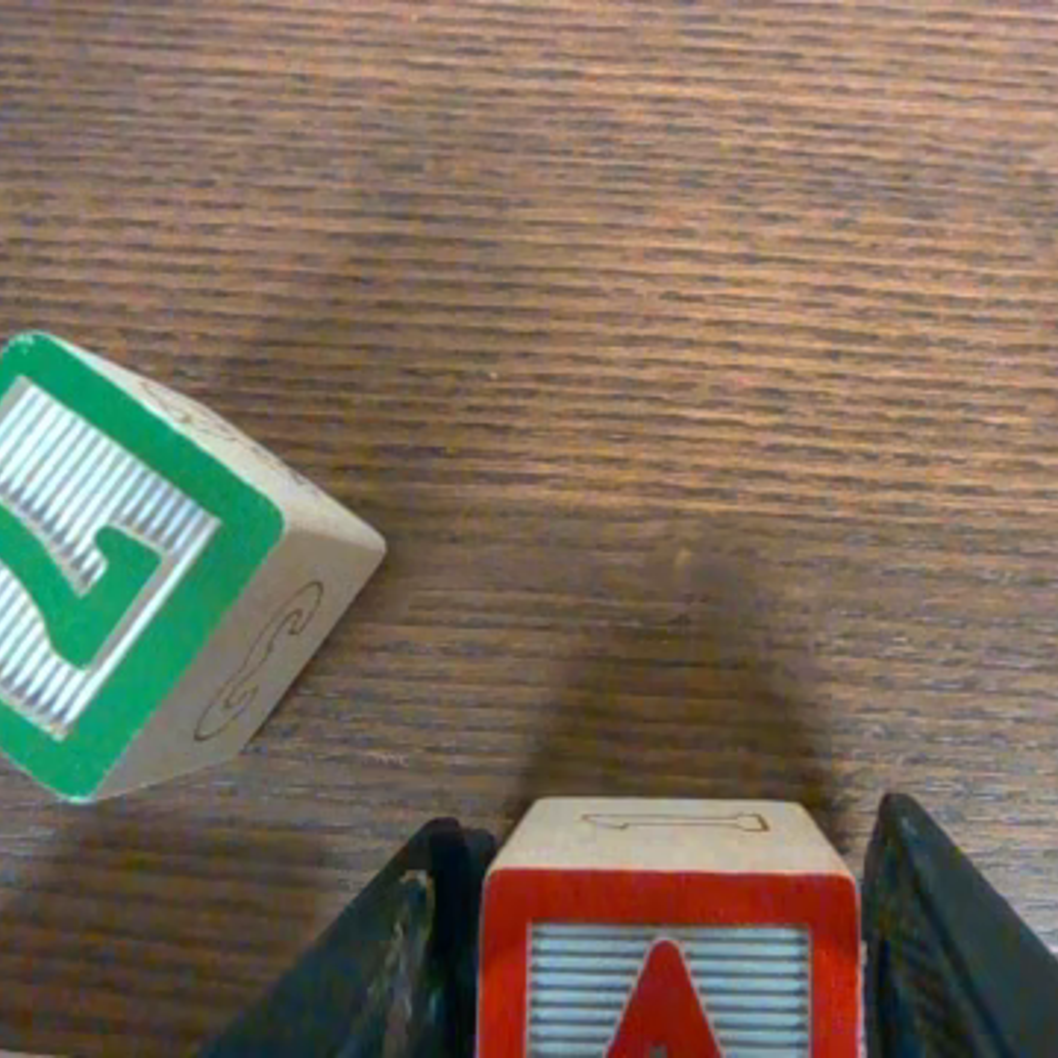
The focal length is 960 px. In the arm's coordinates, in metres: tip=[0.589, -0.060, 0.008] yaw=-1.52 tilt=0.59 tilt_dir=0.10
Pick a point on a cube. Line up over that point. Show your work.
Cube: at (104, 571)
Spot straight below the gripper: (634, 868)
Offset right in the image ≈ -0.045 m
Offset up in the image ≈ 0.027 m
Image right, in the arm's axes = (cos(yaw), sin(yaw)) = (cos(-1.52), sin(-1.52)) = (0.051, -0.999)
Image up, in the arm's axes = (-sin(yaw), cos(yaw)) = (0.999, 0.051)
Move = offset right · image right + offset up · image up = -0.045 · (0.051, -0.999) + 0.027 · (0.999, 0.051) = (0.025, 0.046) m
Goal = tip + move = (0.589, -0.060) + (0.025, 0.046) = (0.614, -0.014) m
Distance to move = √(0.025² + 0.046²) = 0.052 m
Already lined up (within 0.02 m)? 0.052 ≥ 0.02, so no
